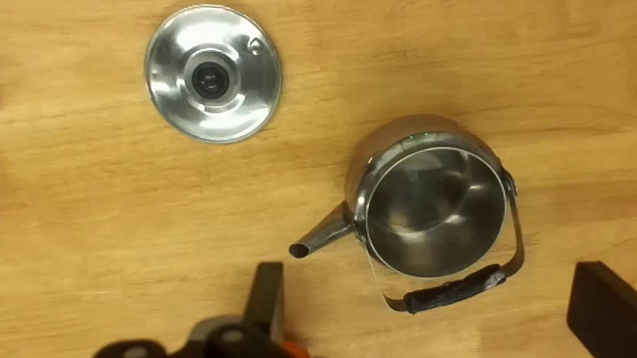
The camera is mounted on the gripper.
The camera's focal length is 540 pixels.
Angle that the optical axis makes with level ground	71 degrees
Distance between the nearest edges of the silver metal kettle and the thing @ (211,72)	63 millimeters
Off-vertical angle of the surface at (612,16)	90 degrees
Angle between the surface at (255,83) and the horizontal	15 degrees
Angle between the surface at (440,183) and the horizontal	1 degree
